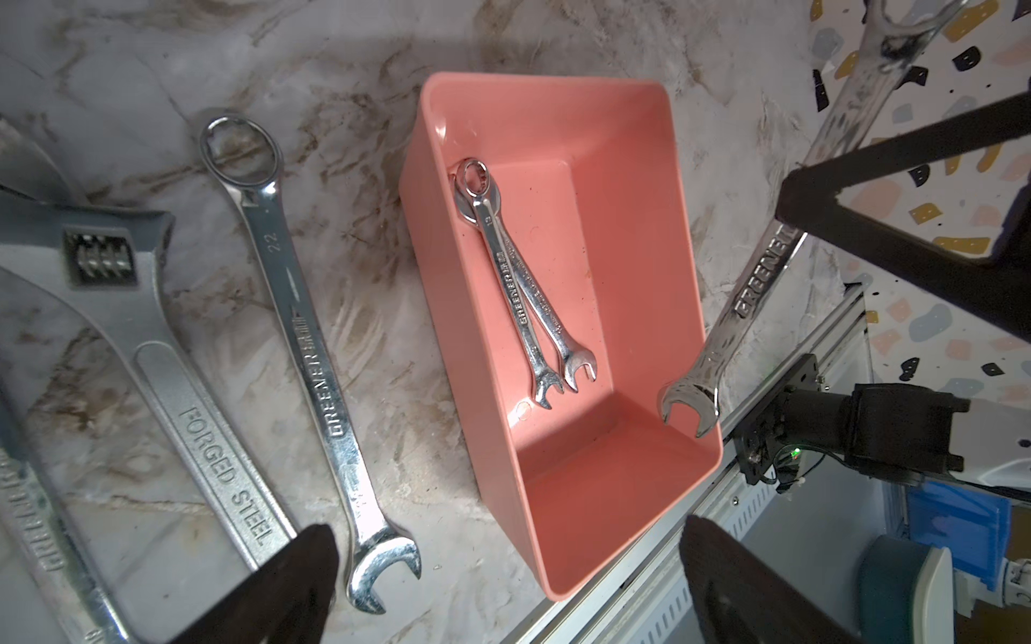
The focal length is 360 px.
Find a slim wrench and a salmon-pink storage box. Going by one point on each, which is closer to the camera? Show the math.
Slim wrench: at (485, 199), depth: about 23.2 cm
Salmon-pink storage box: at (585, 468), depth: about 27.0 cm
Compare the depths: 23.2 < 27.0
Closer: slim wrench
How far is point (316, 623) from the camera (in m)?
0.085
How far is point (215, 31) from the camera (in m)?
0.171
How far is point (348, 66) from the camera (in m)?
0.201
